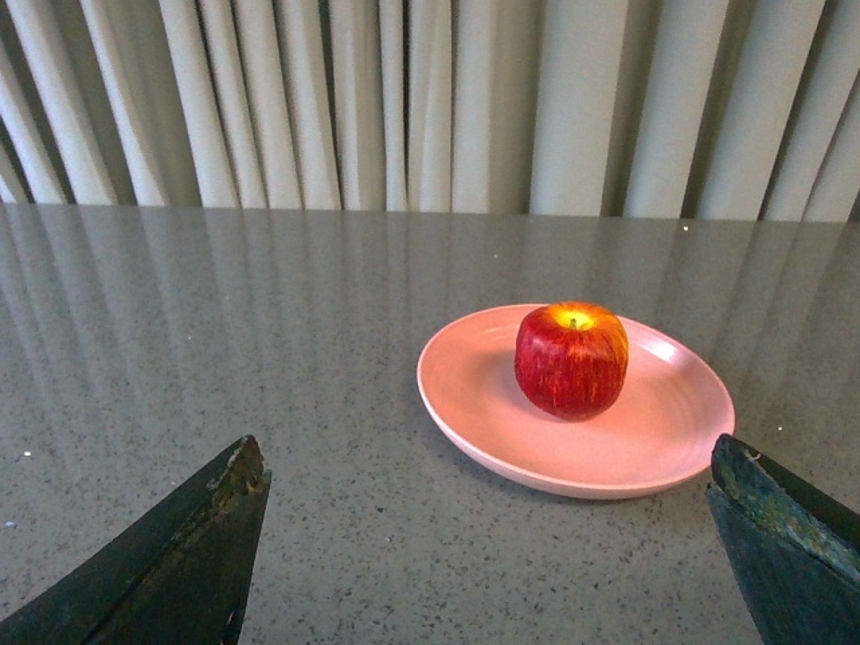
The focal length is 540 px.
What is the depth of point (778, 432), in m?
0.344
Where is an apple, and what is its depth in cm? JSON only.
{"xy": [571, 352], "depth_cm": 30.2}
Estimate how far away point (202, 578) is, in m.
0.076
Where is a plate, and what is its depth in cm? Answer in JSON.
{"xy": [652, 442], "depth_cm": 32.2}
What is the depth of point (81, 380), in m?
0.375
